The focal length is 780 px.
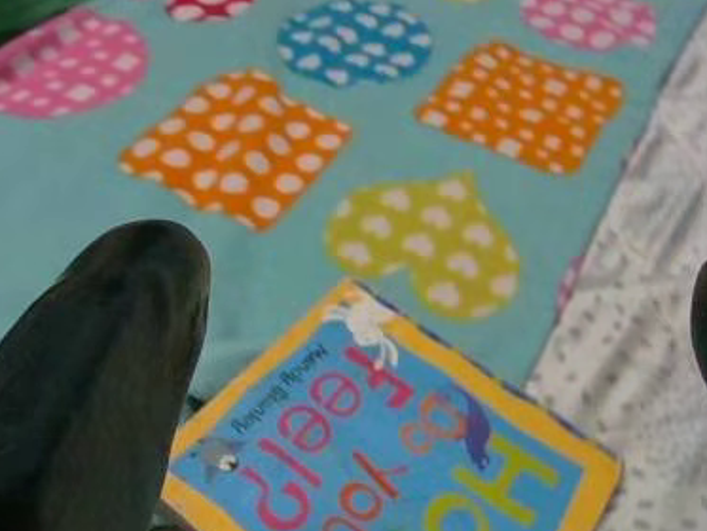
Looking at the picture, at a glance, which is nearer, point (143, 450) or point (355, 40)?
point (143, 450)

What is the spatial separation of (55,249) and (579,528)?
34.9 centimetres

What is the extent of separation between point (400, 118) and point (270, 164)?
11.4cm

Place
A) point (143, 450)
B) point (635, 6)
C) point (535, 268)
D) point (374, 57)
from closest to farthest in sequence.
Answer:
point (143, 450)
point (535, 268)
point (374, 57)
point (635, 6)

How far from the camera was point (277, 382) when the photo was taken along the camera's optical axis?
16.26 inches

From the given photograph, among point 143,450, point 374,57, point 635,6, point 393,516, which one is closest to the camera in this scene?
point 143,450

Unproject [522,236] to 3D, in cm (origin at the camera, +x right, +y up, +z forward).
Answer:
(11.5, 2.0, 51.8)

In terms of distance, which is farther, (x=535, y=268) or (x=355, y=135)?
(x=355, y=135)

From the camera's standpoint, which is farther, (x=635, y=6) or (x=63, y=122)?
(x=635, y=6)

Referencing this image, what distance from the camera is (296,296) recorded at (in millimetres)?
472

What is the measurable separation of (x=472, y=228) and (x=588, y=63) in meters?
0.240

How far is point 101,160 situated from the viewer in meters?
0.551

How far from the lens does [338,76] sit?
631 mm

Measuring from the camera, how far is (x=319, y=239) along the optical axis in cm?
50.9

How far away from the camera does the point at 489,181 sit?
1.814 ft

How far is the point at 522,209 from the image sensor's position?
1.754 ft

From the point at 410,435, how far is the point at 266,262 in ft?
0.498

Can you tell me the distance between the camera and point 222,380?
1.354 ft

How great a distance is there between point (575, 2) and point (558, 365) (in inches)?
16.88

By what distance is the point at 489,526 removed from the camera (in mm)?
377

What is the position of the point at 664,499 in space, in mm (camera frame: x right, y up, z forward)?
(163, -123, 400)

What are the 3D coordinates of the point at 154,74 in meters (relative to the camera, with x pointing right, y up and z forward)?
(-0.159, 0.153, 0.620)

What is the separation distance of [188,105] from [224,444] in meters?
0.304
